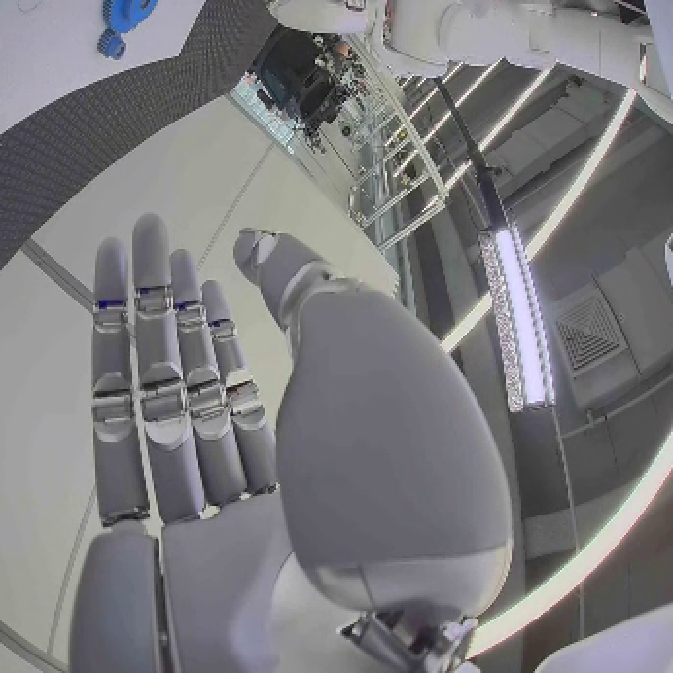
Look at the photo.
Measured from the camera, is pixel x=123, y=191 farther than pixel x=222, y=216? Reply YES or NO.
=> NO
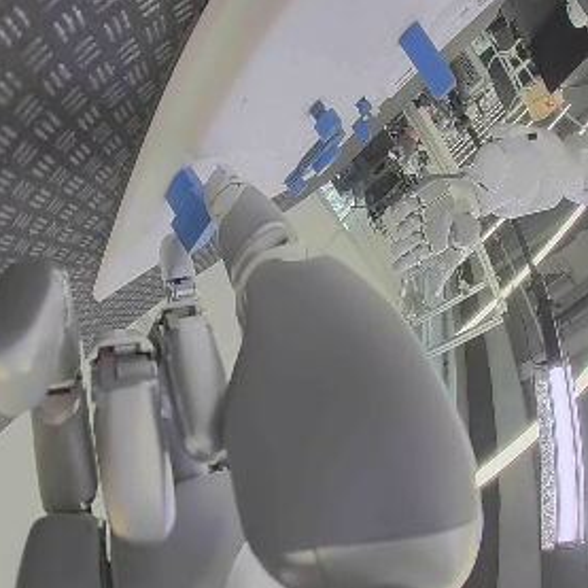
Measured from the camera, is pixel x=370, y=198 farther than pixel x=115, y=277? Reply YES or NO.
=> YES
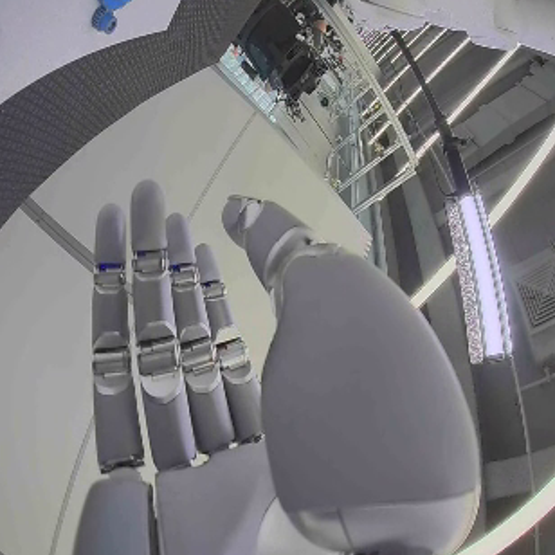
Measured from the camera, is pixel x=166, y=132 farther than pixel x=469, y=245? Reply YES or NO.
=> YES
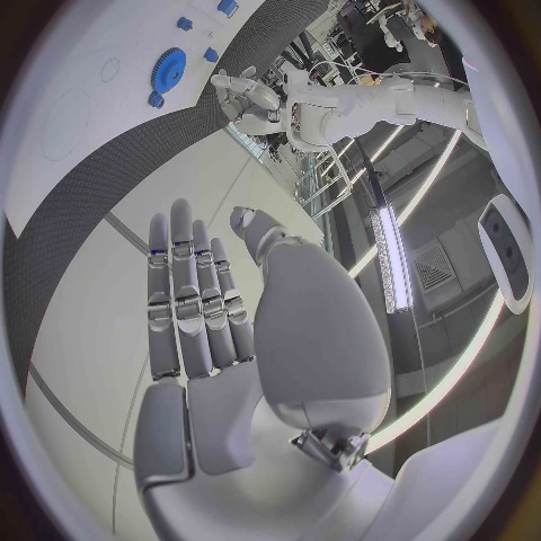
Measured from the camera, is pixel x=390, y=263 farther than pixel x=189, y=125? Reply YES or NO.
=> YES
